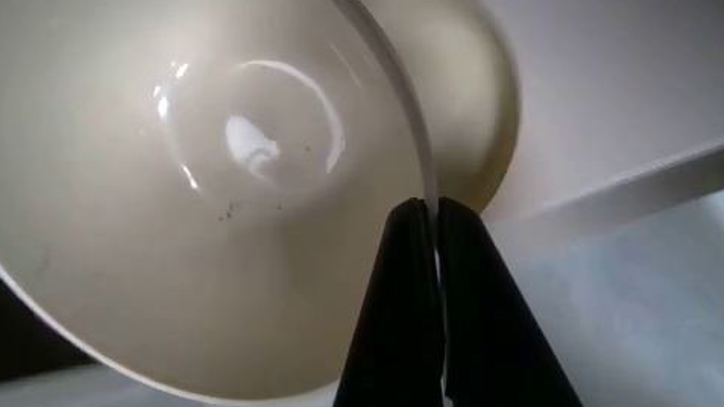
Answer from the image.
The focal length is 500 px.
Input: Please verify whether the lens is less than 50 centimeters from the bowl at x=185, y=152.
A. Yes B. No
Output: A
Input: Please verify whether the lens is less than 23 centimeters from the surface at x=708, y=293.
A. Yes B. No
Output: B
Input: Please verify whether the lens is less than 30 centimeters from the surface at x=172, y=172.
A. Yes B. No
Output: A
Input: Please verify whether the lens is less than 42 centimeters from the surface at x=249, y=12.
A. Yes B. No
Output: A
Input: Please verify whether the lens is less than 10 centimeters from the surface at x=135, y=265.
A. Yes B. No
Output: B
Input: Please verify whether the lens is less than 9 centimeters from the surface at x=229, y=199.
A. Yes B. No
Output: B
